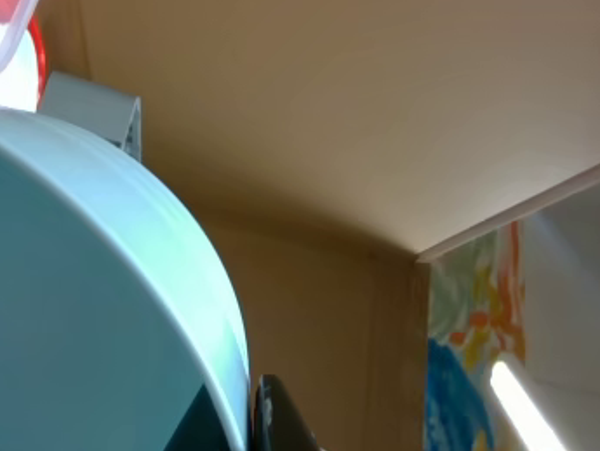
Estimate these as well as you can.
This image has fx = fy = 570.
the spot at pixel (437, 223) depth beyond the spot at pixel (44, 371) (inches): 38.1
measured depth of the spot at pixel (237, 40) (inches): 26.6
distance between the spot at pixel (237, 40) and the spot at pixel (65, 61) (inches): 8.2
